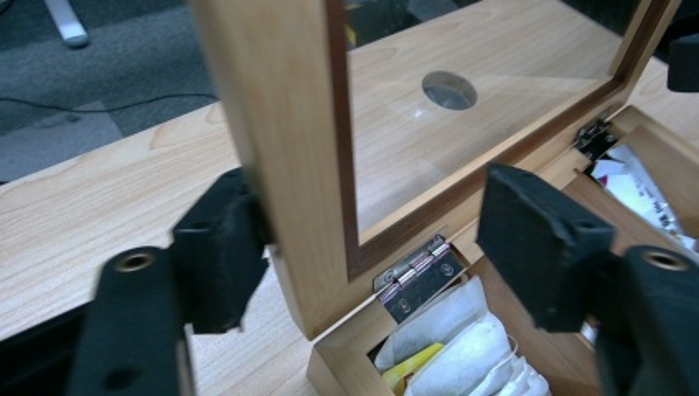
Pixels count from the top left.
[request] What's the minimum gripper opening that fits around the hinge at (409, 284)?
[reply] 1.8 centimetres
[request] The white tea bag at (459, 307) or the lid: which one is farther away from the camera?
[reply] the lid
[request] How far into the scene is the hinge at (409, 284), counting from the camera?
[reply] 13.2 centimetres
[request] how far away is the lid at (371, 127) from the hinge at (409, 284)
[reply] 16.9 centimetres
